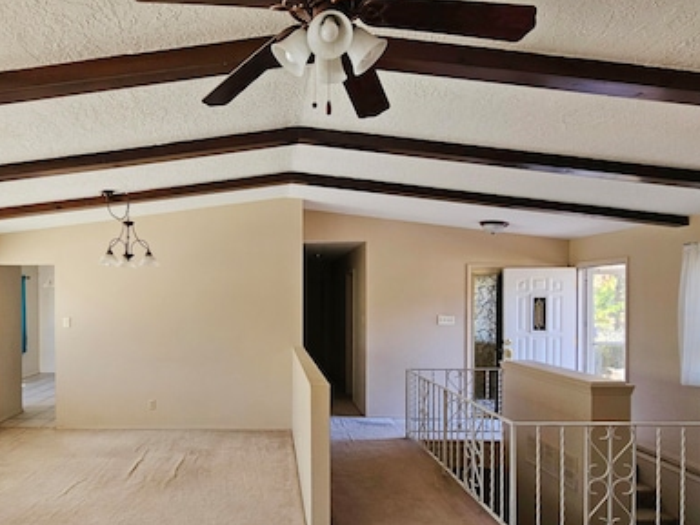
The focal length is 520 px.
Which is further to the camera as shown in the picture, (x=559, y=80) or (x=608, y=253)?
(x=608, y=253)

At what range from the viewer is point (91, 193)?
457 cm

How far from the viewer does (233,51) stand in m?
2.27

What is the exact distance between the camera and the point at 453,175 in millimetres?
4708

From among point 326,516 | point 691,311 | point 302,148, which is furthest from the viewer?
point 691,311

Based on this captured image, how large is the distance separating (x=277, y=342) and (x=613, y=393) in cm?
324

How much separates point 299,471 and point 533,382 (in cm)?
231

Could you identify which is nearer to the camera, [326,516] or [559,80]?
[559,80]

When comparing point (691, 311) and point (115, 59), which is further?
point (691, 311)

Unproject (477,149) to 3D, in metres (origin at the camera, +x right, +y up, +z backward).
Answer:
(0.82, 0.75, -3.75)

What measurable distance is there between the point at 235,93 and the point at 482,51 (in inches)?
43.3

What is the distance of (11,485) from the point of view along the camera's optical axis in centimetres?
368

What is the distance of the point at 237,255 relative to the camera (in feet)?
19.1

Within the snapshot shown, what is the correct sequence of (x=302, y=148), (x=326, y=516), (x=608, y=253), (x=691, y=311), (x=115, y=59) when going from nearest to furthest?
(x=115, y=59) → (x=326, y=516) → (x=302, y=148) → (x=691, y=311) → (x=608, y=253)

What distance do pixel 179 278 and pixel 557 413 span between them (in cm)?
398

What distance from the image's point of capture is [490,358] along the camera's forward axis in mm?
7144

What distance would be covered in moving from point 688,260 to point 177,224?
16.5 feet

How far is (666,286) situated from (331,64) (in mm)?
5104

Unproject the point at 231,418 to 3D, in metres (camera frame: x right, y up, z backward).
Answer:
(-1.37, -1.79, -5.67)

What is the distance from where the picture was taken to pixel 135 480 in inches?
156

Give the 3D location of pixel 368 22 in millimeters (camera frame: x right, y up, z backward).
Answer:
(36, 681, -1560)

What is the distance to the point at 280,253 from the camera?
19.3ft

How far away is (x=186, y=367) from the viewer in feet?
18.5
